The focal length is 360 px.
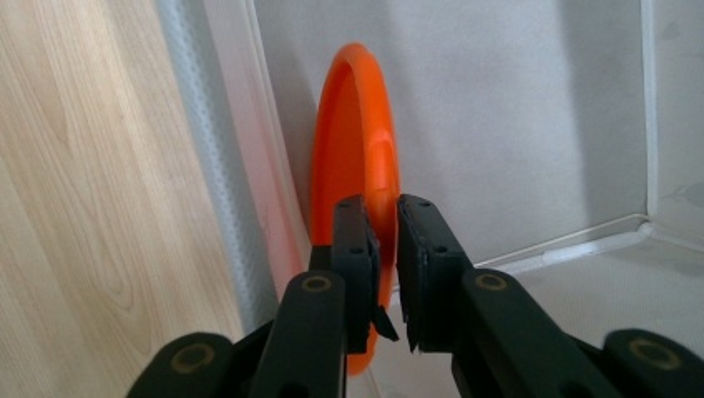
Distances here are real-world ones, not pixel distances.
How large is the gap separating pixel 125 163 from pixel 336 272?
0.217 metres

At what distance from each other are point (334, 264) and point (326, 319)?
0.060 feet

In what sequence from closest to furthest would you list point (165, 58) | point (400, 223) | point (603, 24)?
point (400, 223)
point (165, 58)
point (603, 24)

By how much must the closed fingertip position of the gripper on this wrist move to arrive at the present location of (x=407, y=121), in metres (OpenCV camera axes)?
(0.030, -0.060, 0.137)

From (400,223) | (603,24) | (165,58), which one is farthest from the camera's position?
(603,24)

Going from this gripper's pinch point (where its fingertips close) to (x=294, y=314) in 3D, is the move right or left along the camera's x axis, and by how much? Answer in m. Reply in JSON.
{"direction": "left", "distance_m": 0.019}

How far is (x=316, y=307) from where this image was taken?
0.065 meters

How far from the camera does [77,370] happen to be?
0.849ft

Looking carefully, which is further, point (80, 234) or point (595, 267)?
point (595, 267)

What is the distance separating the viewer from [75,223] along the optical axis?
239mm

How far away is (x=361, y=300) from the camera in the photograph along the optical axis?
7.9cm

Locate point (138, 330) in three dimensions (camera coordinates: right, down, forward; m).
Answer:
(-0.153, 0.096, 0.259)

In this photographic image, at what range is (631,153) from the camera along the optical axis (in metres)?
0.270

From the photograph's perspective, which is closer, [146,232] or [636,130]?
[146,232]

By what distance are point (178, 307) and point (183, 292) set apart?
0.48 inches

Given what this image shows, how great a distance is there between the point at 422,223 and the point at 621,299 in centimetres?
22.6

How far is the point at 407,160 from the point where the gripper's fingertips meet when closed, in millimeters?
149

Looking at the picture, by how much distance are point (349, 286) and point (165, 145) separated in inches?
8.14

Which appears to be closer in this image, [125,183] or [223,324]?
[125,183]

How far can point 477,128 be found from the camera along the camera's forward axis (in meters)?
0.255

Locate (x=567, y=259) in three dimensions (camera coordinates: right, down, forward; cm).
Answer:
(16.8, 4.7, 28.0)

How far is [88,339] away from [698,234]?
434 millimetres

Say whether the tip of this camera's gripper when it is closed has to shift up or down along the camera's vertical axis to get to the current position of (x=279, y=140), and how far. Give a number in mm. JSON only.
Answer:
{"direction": "up", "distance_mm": 46}

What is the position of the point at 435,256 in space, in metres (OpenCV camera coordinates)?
(0.018, 0.012, 0.077)

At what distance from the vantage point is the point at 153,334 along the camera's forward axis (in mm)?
260

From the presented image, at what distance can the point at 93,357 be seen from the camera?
0.848 ft

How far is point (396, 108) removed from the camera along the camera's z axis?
24.7 centimetres
